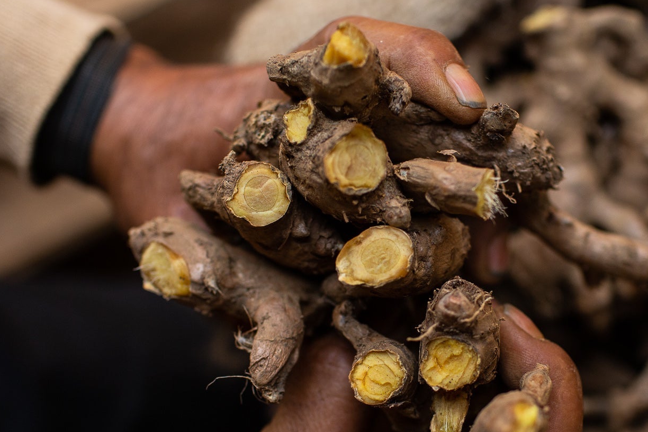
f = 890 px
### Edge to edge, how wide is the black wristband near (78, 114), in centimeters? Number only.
2.0

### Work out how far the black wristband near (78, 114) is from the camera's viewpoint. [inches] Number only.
14.7

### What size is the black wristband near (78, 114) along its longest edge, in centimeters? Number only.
7.0

